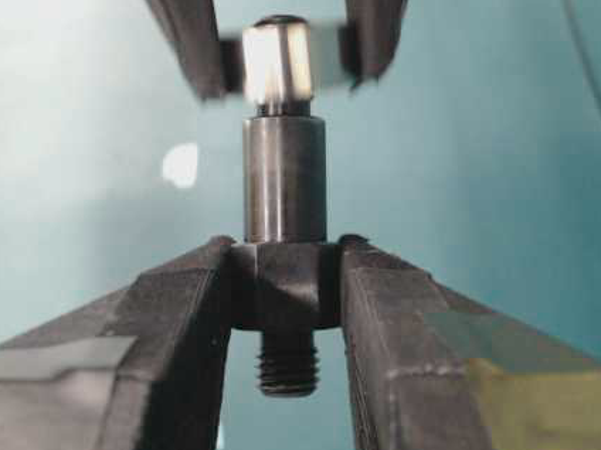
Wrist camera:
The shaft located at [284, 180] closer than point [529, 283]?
yes
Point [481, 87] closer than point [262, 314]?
no
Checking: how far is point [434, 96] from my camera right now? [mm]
335 millimetres
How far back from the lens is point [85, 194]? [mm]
315 millimetres
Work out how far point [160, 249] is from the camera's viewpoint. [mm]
303 millimetres
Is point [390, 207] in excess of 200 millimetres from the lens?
yes
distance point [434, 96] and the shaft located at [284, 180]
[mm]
189 millimetres
